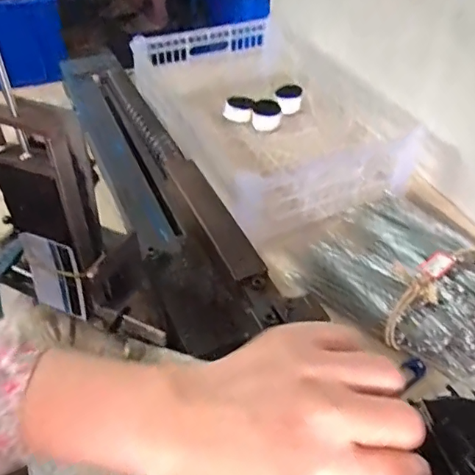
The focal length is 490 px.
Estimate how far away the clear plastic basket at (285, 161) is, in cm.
74.3
